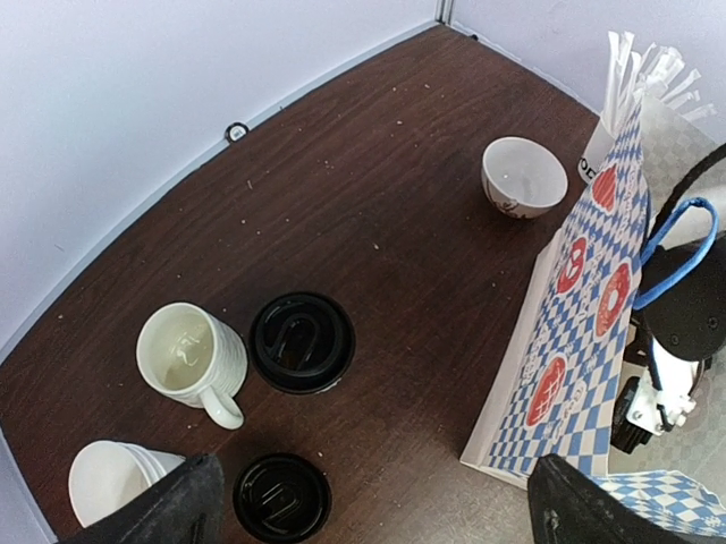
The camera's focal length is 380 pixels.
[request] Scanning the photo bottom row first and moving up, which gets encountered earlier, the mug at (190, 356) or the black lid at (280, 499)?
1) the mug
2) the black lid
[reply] 2)
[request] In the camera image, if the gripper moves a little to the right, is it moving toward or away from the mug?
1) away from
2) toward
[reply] 1)
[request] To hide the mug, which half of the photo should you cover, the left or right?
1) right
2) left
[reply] 2)
